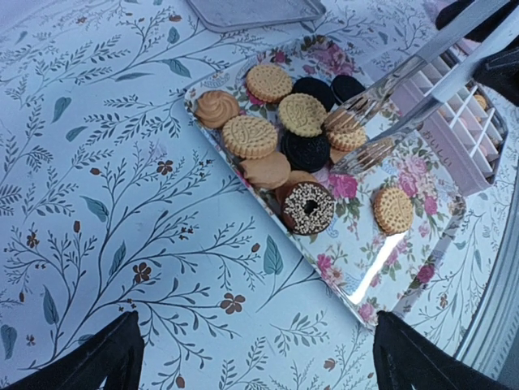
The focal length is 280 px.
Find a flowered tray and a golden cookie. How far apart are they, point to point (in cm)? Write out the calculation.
Flowered tray: at (368, 267), depth ≈ 23.8 cm
Golden cookie: at (302, 113), depth ≈ 24.7 cm
Offset in the image plane ≈ 15.6 cm
Depth offset = 24.7 - 23.8 = 0.9 cm
Distance = √(offset in the image plane² + depth offset²) = √(15.6² + 0.9²) = 15.6 cm
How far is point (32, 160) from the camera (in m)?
0.200
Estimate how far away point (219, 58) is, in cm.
27.8
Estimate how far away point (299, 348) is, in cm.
20.5
